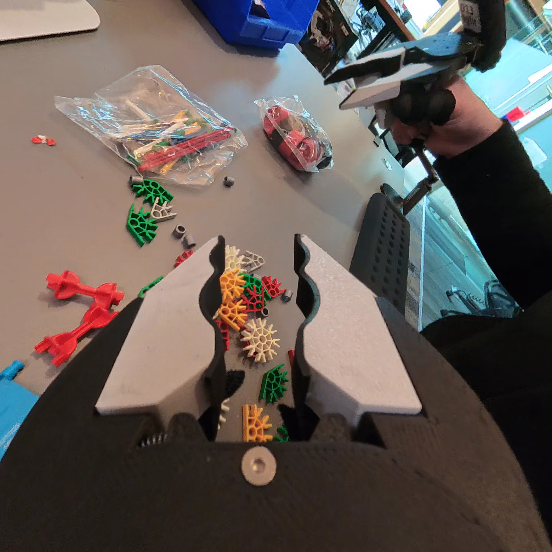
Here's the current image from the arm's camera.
(1) If I drew a straight line from the table near (13, 185) to point (178, 259), how long would it be? Answer in a sentence.
Solution: The estimated distance from point (178, 259) to the table near (13, 185) is 121 mm.
(2) camera to point (1, 135) distance pls
Answer in a sentence.
Solution: The distance from the camera to point (1, 135) is 193 mm.
(3) how far away is the table near (13, 185) from the camera in this shot
Answer in a sentence.
Solution: The table near (13, 185) is at a depth of 185 mm.
(4) What's the 3D distance point (319, 146) to point (1, 135)? Answer in a sentence.
Solution: Point (319, 146) and point (1, 135) sit about 342 mm from each other.
(5) What's the camera's distance to point (143, 148)? Answer in a sentence.
Solution: The range from the camera to point (143, 148) is 249 mm.
(6) Tell me which of point (319, 146) and point (0, 45) is more distant from the lens. Answer in a sentence.
Solution: Of point (319, 146) and point (0, 45), the more remote from the camera is point (319, 146).
(7) Is it the case that point (423, 156) is closer to the camera than point (206, 257)? Answer yes or no.
Solution: No.
